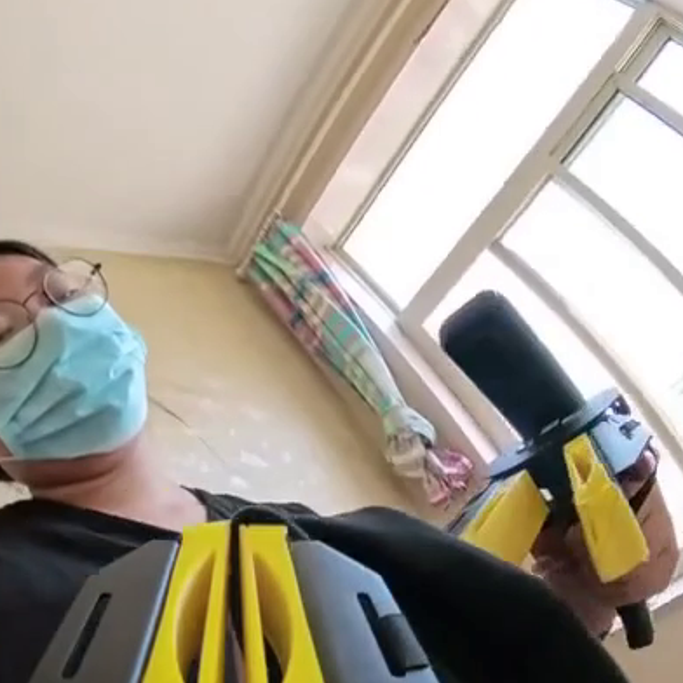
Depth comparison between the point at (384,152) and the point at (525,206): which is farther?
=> The point at (384,152).
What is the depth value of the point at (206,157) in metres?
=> 2.33 m.
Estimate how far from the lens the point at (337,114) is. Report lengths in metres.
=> 2.27 m.
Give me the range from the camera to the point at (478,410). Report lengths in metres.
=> 2.05 m.
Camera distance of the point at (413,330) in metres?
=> 2.29 m.
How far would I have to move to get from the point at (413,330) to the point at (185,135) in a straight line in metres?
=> 1.35 m.
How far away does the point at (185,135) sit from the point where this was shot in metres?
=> 2.20 m.
